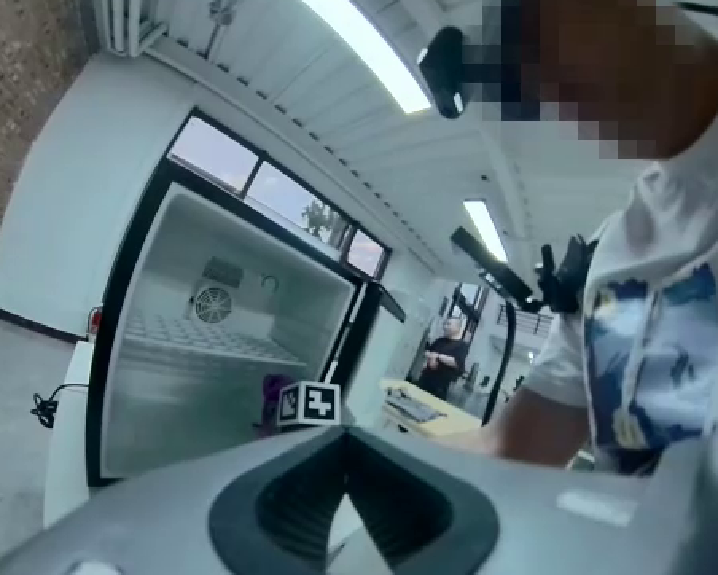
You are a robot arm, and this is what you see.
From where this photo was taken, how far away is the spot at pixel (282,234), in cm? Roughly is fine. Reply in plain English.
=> The camera sees the spot at pixel (282,234) at a depth of 30 centimeters.
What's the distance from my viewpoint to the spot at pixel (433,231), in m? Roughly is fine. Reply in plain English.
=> The z-distance from the camera to the spot at pixel (433,231) is 3.40 meters.
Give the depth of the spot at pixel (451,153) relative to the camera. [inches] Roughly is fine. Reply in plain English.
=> The estimated depth of the spot at pixel (451,153) from the camera is 75 inches.
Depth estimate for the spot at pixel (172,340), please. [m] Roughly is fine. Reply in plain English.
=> The z-distance from the camera to the spot at pixel (172,340) is 0.28 meters.
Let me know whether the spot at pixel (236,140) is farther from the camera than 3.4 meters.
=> Nope.
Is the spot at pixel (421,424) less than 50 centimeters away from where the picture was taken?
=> Nope.
